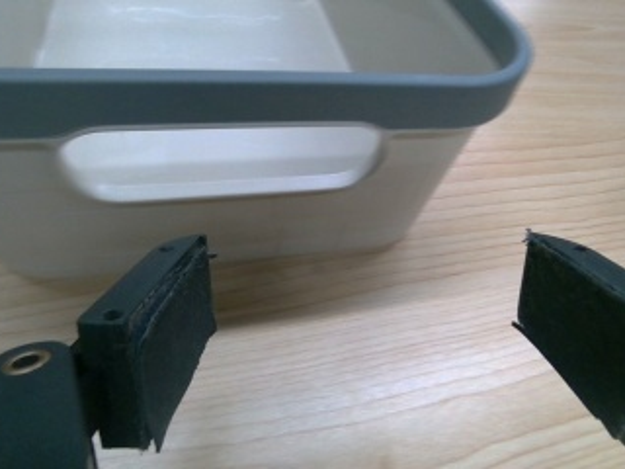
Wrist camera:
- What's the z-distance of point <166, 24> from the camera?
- In camera coordinates, point <166, 24> has a depth of 10.7 in.
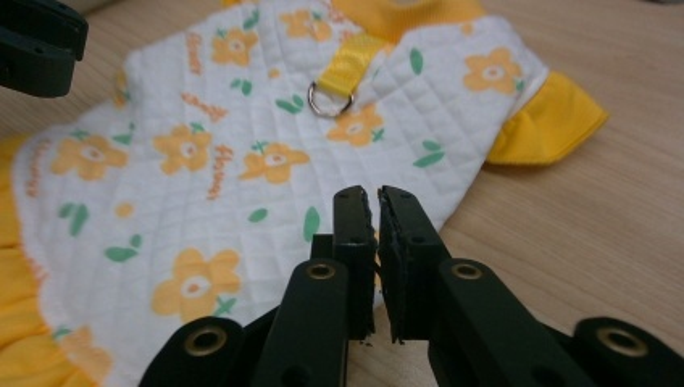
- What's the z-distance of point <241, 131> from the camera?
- In camera coordinates, point <241, 131> has a depth of 6.7 in.
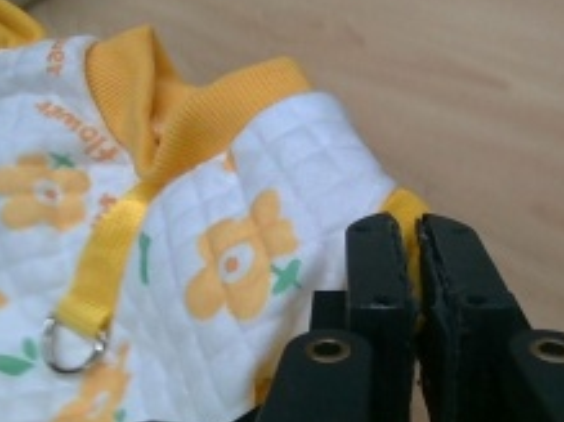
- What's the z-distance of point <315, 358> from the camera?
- In camera coordinates, point <315, 358> has a depth of 2.7 in.
